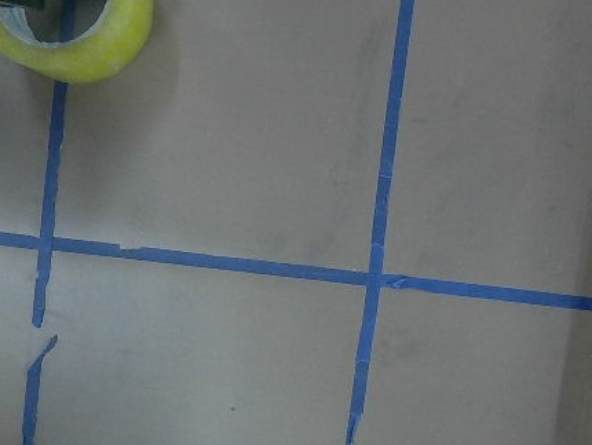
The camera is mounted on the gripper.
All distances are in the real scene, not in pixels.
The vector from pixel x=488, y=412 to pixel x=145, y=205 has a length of 300 millimeters.
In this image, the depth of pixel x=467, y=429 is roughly 475 millimeters.
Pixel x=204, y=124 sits 471 millimeters from the camera.
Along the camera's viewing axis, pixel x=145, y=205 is 474 millimeters out.
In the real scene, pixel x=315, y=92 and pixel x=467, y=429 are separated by 276 millimeters, point to point.
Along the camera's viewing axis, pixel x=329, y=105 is 468 millimeters out.
